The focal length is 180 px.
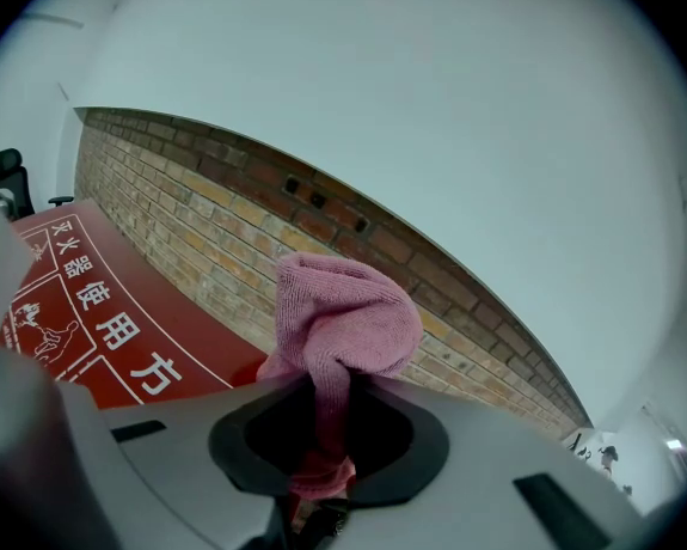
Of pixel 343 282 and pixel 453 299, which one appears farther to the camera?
pixel 453 299

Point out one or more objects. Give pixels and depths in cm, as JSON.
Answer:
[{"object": "bunched pink cloth", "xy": [343, 316], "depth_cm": 9.3}]

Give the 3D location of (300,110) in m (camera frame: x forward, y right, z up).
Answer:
(0.251, -0.074, 0.292)

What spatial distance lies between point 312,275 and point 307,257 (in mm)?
13

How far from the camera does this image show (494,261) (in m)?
0.289

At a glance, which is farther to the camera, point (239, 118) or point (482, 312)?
point (482, 312)

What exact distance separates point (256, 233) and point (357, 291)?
457mm

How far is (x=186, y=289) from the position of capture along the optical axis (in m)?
0.556

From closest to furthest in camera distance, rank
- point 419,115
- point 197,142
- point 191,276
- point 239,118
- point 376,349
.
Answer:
1. point 376,349
2. point 419,115
3. point 239,118
4. point 197,142
5. point 191,276

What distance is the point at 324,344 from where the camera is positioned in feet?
0.273

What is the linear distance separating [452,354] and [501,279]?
314 mm

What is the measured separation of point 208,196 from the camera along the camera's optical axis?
0.438m

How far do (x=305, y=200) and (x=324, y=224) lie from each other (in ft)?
0.248

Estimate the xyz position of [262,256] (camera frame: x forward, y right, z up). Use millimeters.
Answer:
(479, -228, 52)

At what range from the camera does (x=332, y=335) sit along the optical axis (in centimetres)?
8.6

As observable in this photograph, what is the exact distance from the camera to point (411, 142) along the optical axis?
0.250 m

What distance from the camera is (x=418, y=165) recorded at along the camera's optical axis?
0.857 feet

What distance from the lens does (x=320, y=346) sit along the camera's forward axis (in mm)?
83
